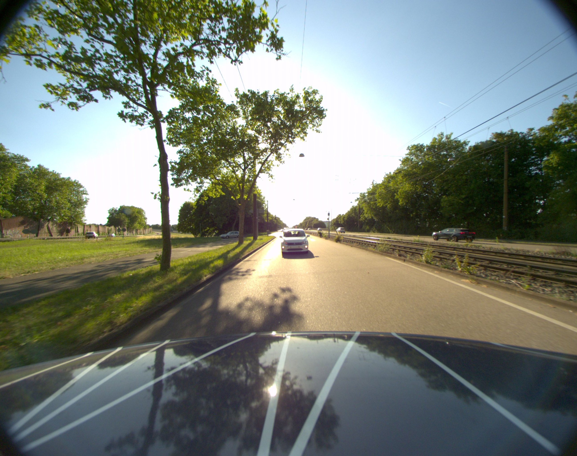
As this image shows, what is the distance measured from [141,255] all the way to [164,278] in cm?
880

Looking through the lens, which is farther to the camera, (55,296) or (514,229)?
(514,229)

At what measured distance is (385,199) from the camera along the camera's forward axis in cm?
4757

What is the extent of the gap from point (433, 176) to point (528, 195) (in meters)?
13.0

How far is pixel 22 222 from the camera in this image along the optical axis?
4087cm

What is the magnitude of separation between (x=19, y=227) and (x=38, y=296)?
2287 inches

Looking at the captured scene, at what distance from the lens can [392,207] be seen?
157ft

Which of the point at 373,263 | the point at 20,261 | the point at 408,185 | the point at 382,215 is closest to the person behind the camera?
the point at 373,263

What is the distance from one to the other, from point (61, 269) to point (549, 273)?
18123 mm

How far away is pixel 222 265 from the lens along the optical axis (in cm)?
837

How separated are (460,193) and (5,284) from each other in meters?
43.9

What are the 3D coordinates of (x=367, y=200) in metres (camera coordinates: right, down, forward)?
(22.61, -8.58, 58.96)

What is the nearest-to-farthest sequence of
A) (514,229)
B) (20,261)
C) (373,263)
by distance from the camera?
(373,263) < (20,261) < (514,229)

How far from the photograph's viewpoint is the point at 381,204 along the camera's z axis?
164ft

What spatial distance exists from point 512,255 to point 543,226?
19.6m

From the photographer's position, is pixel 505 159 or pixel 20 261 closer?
pixel 20 261

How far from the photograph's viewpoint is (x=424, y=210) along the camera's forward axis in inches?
1548

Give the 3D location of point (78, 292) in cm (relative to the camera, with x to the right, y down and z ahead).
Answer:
(-581, 172, 558)

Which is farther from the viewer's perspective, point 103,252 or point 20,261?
point 103,252

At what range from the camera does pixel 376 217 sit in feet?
187

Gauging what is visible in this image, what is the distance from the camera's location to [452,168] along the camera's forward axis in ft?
110

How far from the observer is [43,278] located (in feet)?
23.8

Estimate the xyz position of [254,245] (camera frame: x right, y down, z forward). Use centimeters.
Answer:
(-298, 128, 1712)
